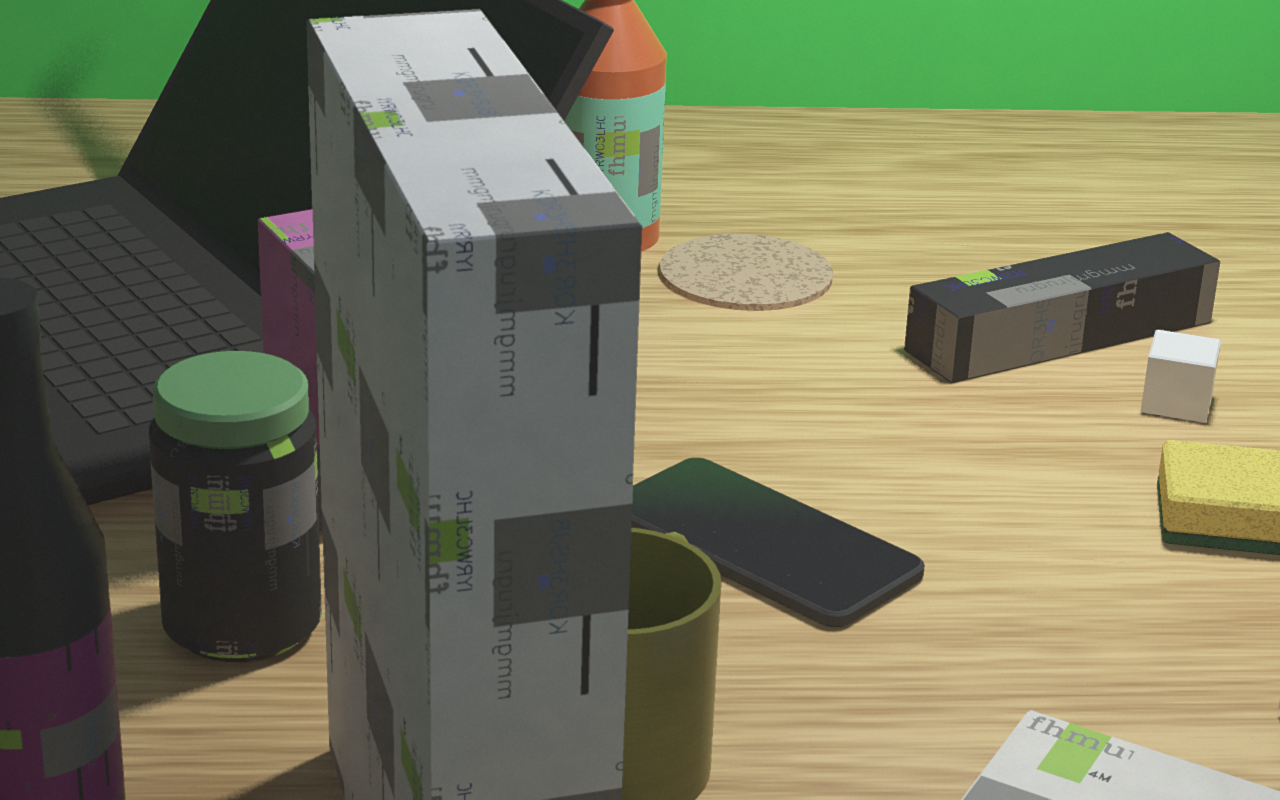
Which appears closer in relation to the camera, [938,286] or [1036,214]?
[938,286]

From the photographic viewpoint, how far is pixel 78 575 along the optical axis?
2.568 feet

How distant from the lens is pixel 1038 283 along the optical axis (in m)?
1.265

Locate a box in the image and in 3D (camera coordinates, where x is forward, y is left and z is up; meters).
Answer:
(1059, 306), at (1.256, -0.221, 0.049)

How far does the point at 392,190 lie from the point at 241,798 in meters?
0.321

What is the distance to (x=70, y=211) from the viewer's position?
4.516 feet

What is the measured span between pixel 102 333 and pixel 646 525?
0.329 metres

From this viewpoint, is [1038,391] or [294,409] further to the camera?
[1038,391]

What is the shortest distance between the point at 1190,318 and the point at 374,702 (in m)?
0.652

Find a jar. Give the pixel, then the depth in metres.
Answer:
[236,505], 0.949 metres

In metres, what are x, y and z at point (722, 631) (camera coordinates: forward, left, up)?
(1.022, -0.035, -0.099)

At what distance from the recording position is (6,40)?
61.28 inches

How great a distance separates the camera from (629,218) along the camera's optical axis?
0.655 metres

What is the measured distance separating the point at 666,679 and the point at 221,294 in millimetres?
496

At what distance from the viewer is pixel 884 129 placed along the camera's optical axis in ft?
5.170

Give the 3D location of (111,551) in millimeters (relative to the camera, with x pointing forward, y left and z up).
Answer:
(1064, 236, -68)

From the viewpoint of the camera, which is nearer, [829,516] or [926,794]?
[926,794]

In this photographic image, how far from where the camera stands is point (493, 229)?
0.645 metres

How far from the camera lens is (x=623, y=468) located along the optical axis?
2.252ft
